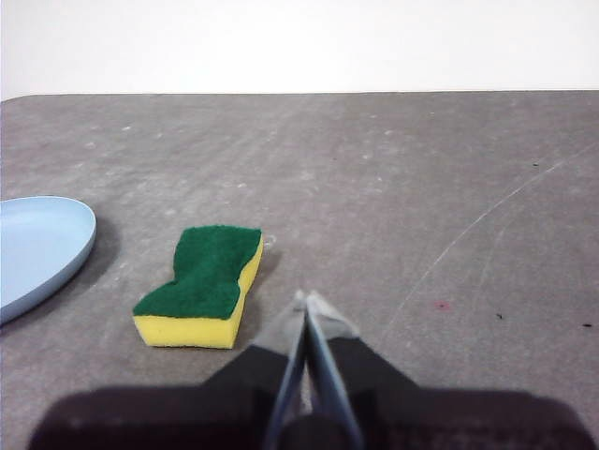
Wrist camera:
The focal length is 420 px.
- Tell me which way, left or right, the TCP should go for the plate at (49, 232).
(1) left (2) right
- (1)
- Along the gripper's pointing direction, how far is the fingertip plane from the plate?
(1) 45.6 centimeters (2) 16.2 centimeters (3) 27.2 centimeters (4) 76.5 centimeters
- (3)
